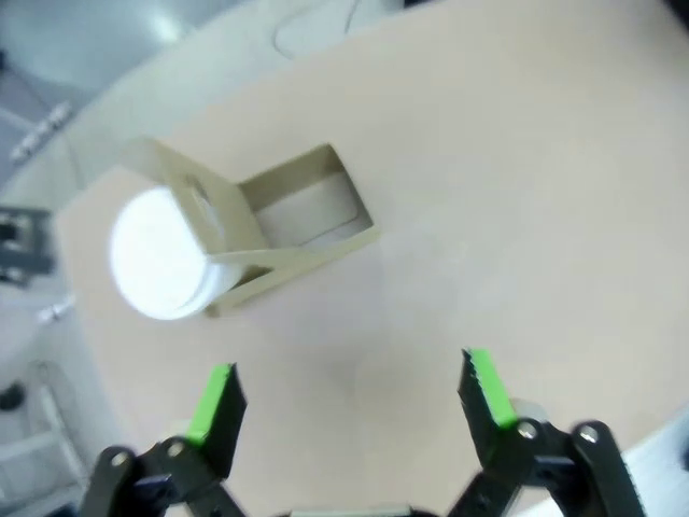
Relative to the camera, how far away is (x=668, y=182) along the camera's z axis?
35.2 cm

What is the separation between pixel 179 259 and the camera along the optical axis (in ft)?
0.778

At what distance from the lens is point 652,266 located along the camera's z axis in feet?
1.151

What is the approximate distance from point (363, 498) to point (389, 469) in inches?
1.89

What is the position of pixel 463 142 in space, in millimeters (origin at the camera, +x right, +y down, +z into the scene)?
(129, -131, 395)

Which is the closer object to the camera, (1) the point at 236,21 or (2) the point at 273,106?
(2) the point at 273,106

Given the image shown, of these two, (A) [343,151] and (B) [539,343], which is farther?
(A) [343,151]

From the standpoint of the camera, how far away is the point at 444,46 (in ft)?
1.328

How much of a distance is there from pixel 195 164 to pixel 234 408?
0.592ft

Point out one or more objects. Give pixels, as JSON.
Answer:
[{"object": "carrier", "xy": [296, 253]}]

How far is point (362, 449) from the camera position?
38.7cm

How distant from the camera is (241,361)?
1.356 feet

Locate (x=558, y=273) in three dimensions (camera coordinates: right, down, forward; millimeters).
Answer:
(226, 9, 370)

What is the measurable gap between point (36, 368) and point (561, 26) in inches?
93.88

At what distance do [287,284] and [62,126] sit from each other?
2.067 metres

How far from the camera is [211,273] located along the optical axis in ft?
0.790

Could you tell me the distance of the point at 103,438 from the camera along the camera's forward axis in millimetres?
1456

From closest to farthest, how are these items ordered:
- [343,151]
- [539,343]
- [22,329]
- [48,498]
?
[539,343], [343,151], [48,498], [22,329]
